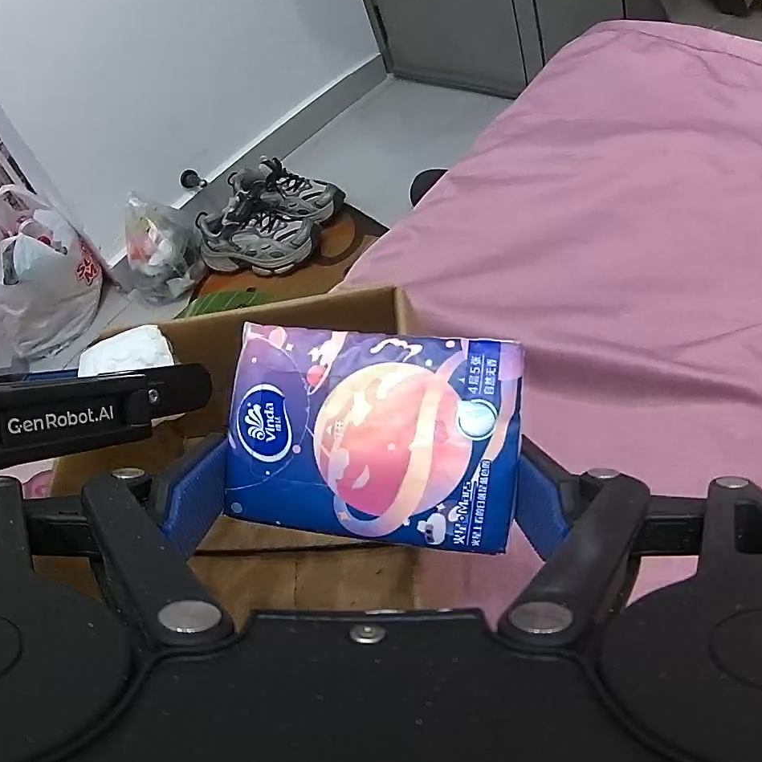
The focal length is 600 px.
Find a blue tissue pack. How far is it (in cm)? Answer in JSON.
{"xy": [365, 436], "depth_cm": 12.6}
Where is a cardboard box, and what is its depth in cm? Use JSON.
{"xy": [356, 577], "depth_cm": 25.4}
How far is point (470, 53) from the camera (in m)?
1.368
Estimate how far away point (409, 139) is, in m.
1.366
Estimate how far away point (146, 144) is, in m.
1.194
